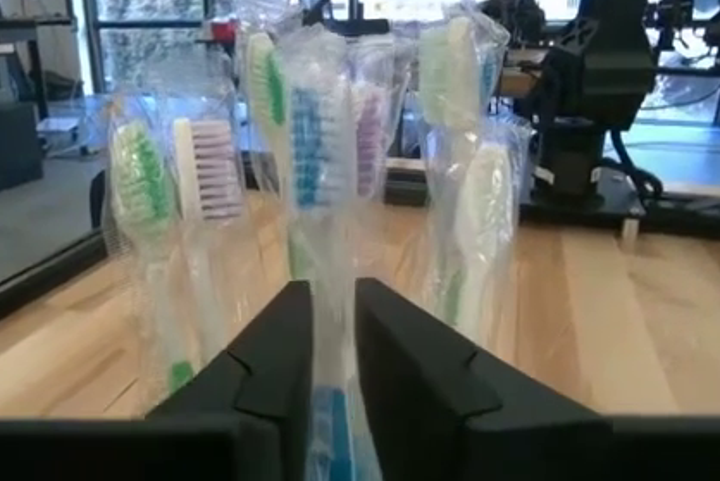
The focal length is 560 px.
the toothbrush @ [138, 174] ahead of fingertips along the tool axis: 1.3 inches
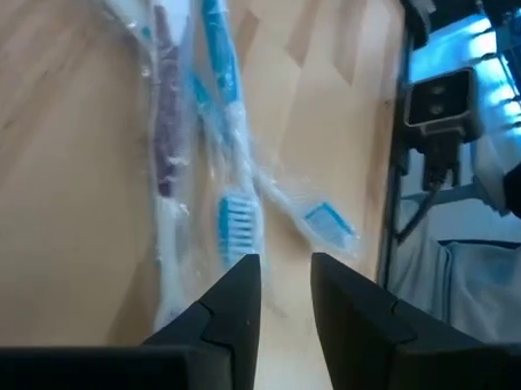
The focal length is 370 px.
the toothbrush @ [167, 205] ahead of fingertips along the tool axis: 0.6 inches
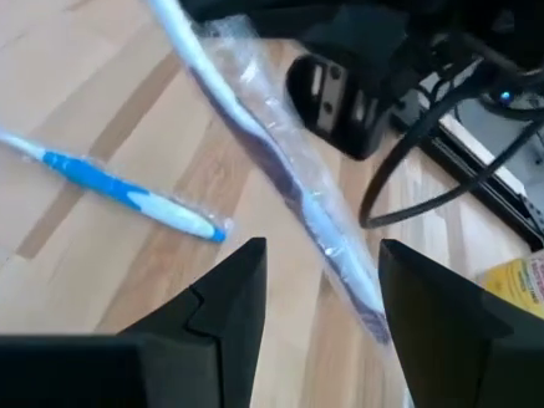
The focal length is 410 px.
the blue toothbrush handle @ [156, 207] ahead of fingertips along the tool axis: 5.2 inches
